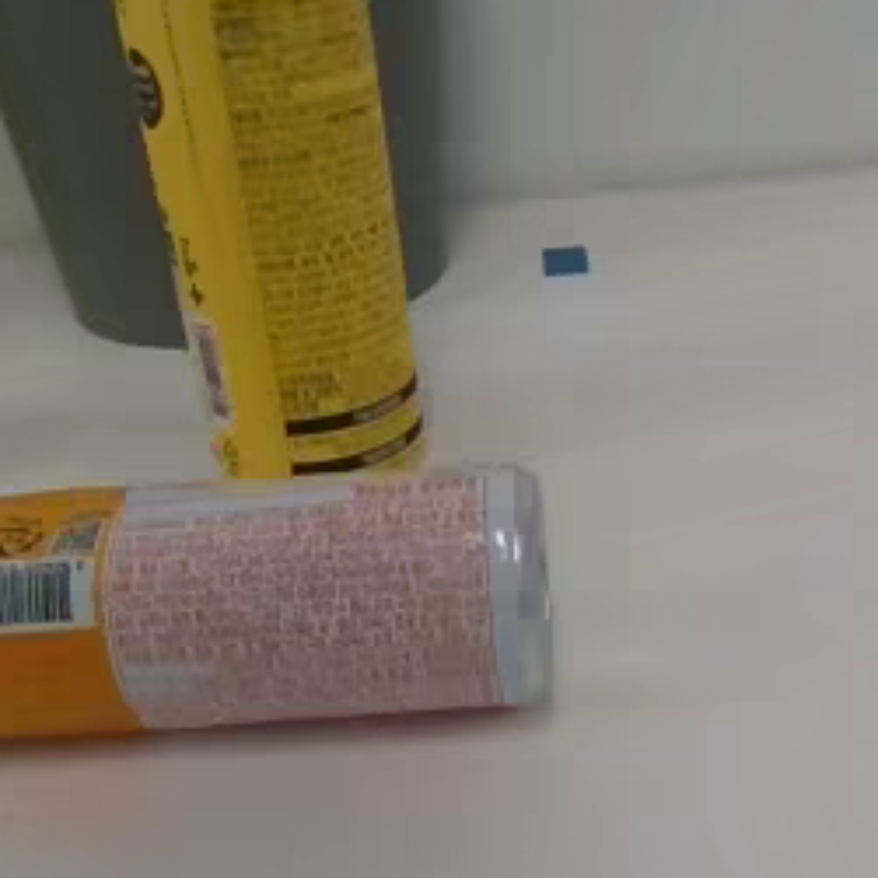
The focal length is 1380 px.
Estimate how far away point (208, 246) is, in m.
0.358
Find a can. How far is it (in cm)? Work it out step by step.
Pixel: (449, 585)
Edge pixels: (212, 487), (225, 721)
Apparent size = √((225 - 212)² + (721 - 487)²) = 234 px
Actual size ≈ 4.9 cm
Distance from the camera = focal length × actual size / apparent size = 1380 × 4.9 / 234 = 28.9 cm
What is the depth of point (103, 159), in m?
0.485
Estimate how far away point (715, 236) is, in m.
0.597
